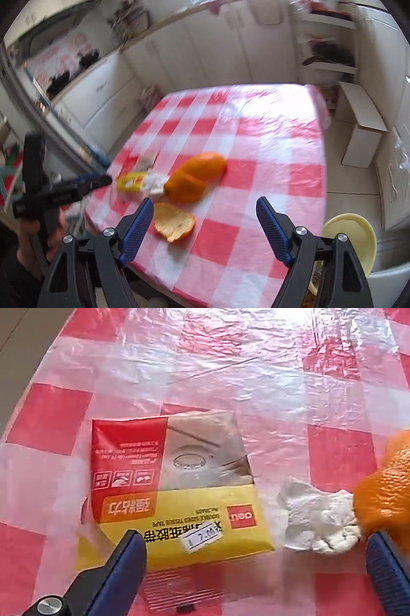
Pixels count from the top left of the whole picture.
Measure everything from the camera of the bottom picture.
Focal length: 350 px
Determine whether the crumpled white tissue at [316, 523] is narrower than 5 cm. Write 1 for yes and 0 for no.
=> 1
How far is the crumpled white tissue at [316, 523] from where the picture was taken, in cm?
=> 19.9 cm
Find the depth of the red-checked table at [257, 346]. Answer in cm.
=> 30.1 cm
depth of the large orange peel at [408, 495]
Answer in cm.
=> 20.3 cm
